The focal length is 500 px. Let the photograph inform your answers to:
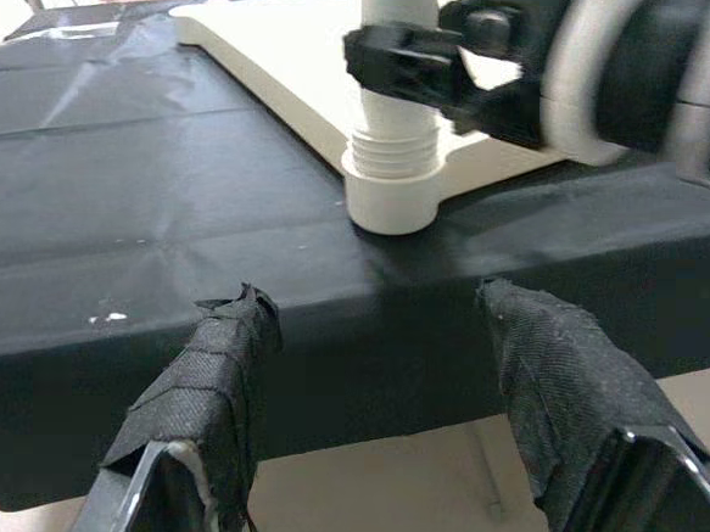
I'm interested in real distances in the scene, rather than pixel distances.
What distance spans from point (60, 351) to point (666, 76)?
22.7cm

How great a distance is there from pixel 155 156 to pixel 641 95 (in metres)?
0.279

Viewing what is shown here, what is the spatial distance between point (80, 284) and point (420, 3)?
0.607 ft

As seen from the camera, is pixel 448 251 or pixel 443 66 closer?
pixel 443 66

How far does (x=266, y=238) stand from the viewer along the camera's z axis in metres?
0.243

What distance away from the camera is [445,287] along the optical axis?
0.718ft

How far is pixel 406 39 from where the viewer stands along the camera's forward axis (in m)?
0.174

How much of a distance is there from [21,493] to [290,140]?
9.58 inches

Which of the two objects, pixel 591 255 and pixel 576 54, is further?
pixel 591 255

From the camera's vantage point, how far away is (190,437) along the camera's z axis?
0.204 feet

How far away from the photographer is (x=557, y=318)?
0.081 metres

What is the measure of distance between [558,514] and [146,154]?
32.0 cm

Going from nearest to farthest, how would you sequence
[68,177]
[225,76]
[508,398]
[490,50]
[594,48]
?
[508,398], [594,48], [490,50], [68,177], [225,76]

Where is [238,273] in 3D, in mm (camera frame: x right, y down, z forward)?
(-53, 3, 222)

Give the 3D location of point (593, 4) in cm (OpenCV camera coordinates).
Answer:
(6.7, -7.4, 13.8)

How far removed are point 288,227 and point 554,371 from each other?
7.45 inches

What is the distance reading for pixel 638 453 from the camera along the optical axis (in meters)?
0.061

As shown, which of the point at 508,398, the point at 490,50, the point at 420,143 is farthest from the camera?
the point at 420,143

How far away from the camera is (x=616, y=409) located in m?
0.063

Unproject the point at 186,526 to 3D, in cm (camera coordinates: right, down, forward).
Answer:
(-2.2, 3.5, 6.6)

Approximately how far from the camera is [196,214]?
0.262 m

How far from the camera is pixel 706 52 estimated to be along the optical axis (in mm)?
126

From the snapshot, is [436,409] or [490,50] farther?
[436,409]
